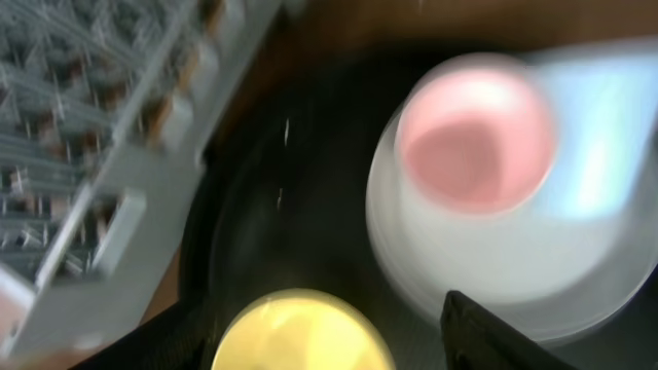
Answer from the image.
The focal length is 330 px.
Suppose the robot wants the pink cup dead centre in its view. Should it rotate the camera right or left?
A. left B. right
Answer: B
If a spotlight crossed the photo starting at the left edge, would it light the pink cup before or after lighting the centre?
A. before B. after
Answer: B
